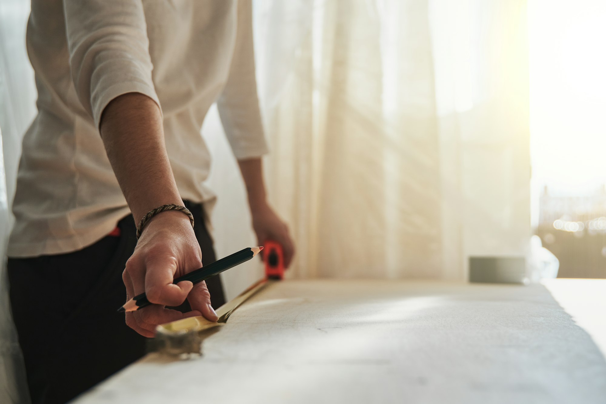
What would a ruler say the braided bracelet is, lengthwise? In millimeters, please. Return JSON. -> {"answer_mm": 56}
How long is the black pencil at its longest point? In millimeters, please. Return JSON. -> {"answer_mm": 159}
